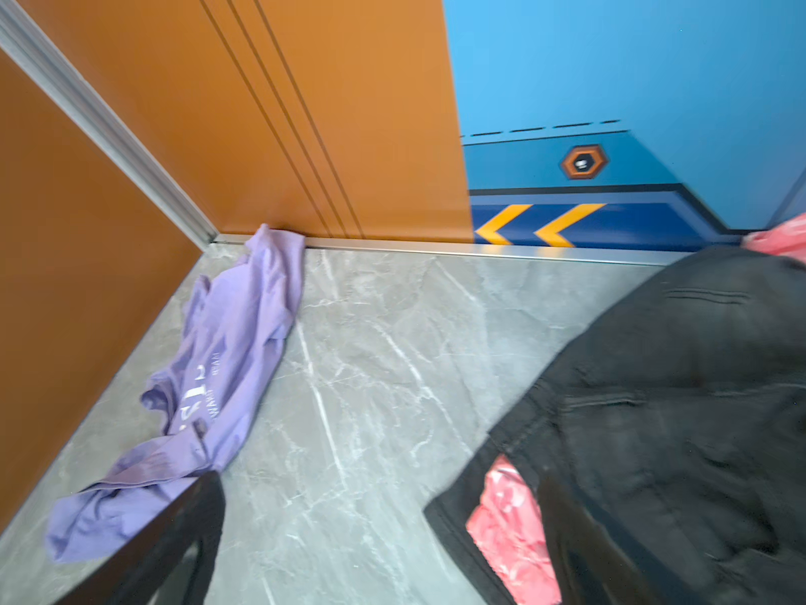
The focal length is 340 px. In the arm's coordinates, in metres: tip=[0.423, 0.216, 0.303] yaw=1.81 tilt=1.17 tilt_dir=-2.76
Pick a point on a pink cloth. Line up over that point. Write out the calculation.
Pink cloth: pixel (505, 526)
Spot straight below the gripper: (478, 553)
Gap right in the picture ≈ 0.027 m
Gap up in the picture ≈ 0.016 m
Picture right, in the arm's axes = (cos(yaw), sin(yaw)) = (cos(1.81), sin(1.81)) = (-0.237, 0.972)
Picture up, in the arm's axes = (-sin(yaw), cos(yaw)) = (-0.972, -0.237)
Move = gap right × picture right + gap up × picture up = 0.027 × (-0.237, 0.972) + 0.016 × (-0.972, -0.237) = (-0.022, 0.022) m
Goal = tip + move = (0.423, 0.216) + (-0.022, 0.022) = (0.401, 0.238) m
Length of the move = √((-0.022)² + 0.022²) = 0.031 m
Lined up before the move (within 0.02 m)? 0.031 ≥ 0.02, so no
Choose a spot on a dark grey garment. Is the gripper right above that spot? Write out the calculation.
Dark grey garment: pixel (702, 410)
Spot straight below the gripper: (478, 553)
Gap right in the picture ≈ 0.175 m
Gap up in the picture ≈ 0.066 m
Picture right, in the arm's axes = (cos(yaw), sin(yaw)) = (cos(1.81), sin(1.81)) = (-0.237, 0.972)
Picture up, in the arm's axes = (-sin(yaw), cos(yaw)) = (-0.972, -0.237)
Move = gap right × picture right + gap up × picture up = 0.175 × (-0.237, 0.972) + 0.066 × (-0.972, -0.237) = (-0.106, 0.154) m
Goal = tip + move = (0.423, 0.216) + (-0.106, 0.154) = (0.317, 0.370) m
Length of the move = √((-0.106)² + 0.154²) = 0.187 m
Lined up (within 0.02 m)? 0.187 ≥ 0.02, so no
